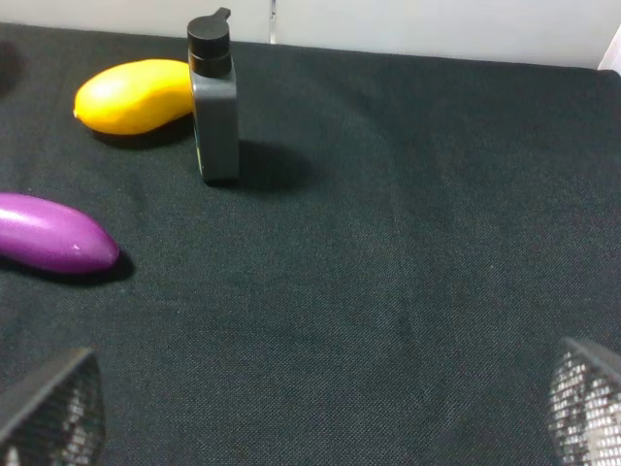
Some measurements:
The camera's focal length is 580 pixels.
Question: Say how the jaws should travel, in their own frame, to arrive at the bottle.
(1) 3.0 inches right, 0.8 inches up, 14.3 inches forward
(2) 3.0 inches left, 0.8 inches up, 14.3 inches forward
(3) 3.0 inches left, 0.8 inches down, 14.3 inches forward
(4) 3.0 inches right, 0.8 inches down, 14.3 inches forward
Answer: 2

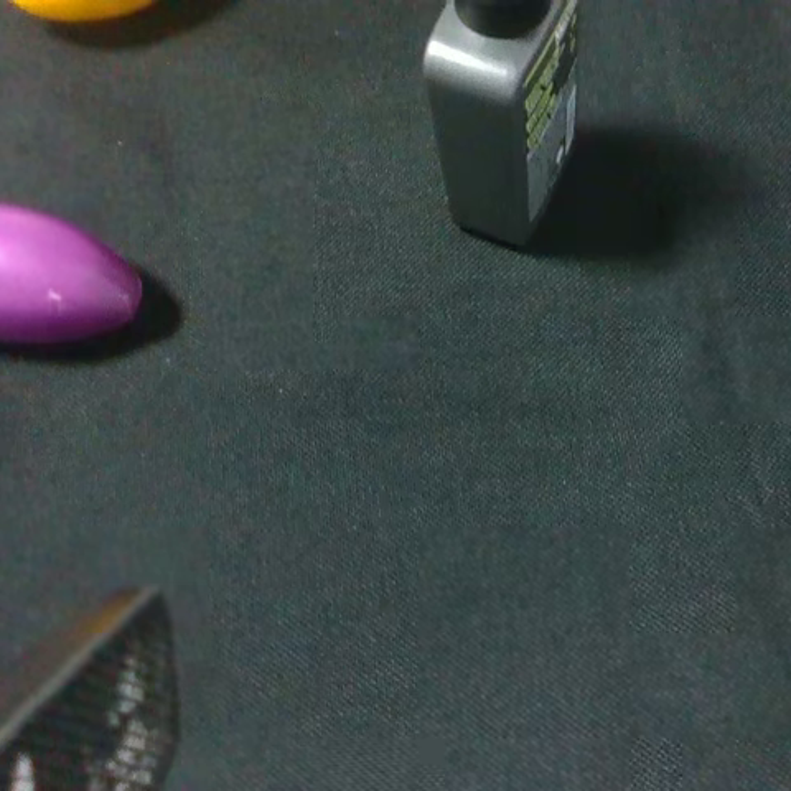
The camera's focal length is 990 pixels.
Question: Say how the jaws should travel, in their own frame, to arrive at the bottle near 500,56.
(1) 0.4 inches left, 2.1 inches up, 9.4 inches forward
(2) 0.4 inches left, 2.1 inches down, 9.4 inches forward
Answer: 1

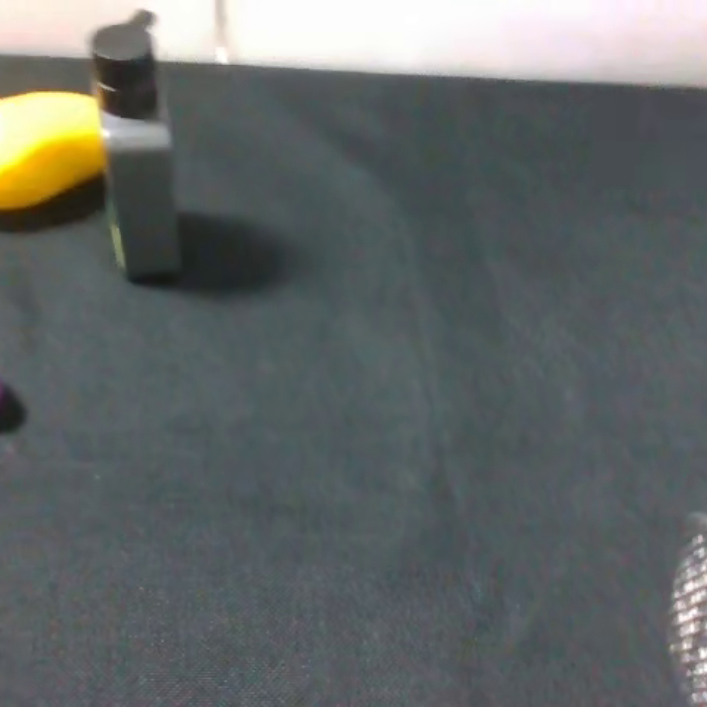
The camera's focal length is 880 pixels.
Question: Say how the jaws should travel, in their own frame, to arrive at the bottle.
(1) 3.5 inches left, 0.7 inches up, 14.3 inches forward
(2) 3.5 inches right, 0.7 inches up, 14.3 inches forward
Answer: 1

